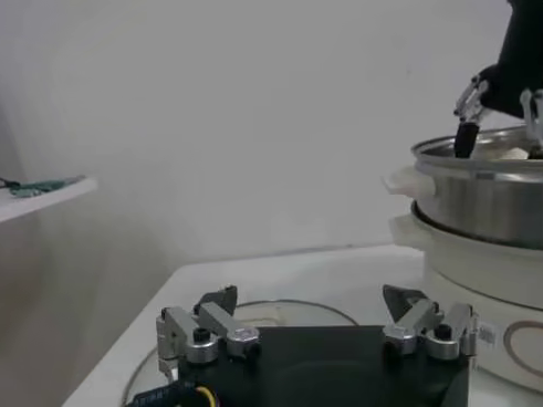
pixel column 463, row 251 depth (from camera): 33.2 centimetres.
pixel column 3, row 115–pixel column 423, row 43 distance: 81.6 centimetres.
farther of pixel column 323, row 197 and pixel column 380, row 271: Pixel column 323, row 197.
